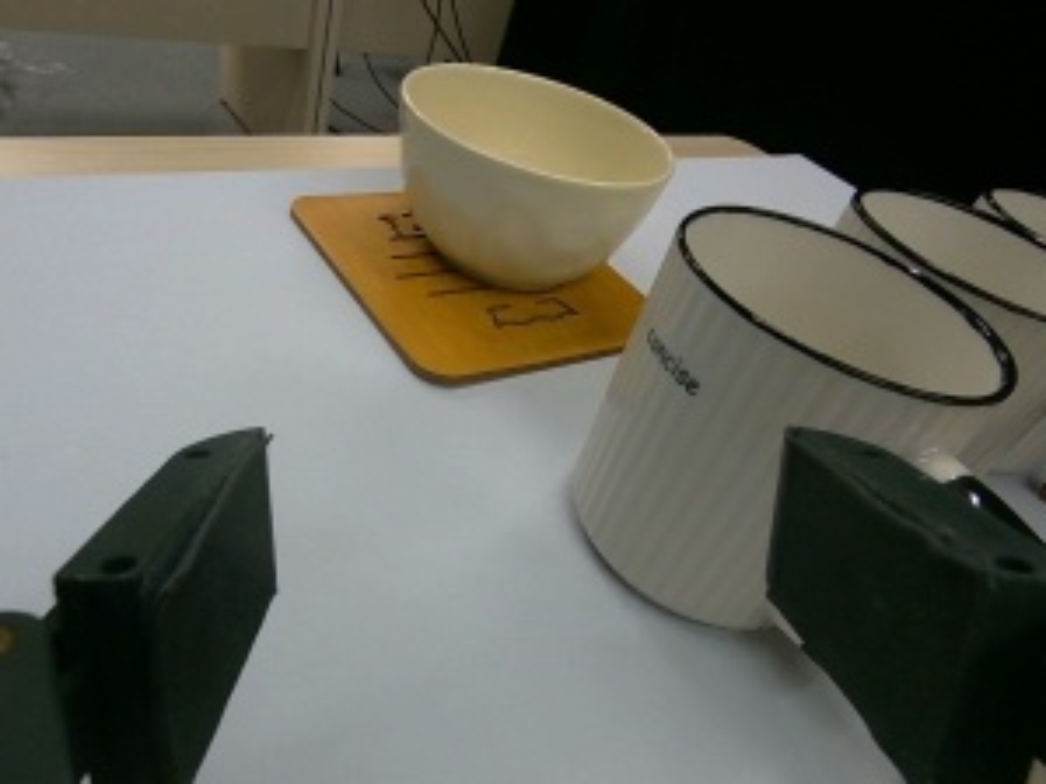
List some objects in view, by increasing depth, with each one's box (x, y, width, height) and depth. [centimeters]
white ribbed mug: [570, 206, 445, 424], 16.8 cm
cream bowl: [399, 63, 273, 227], 27.9 cm
brown wooden coaster: [290, 192, 354, 193], 30.5 cm

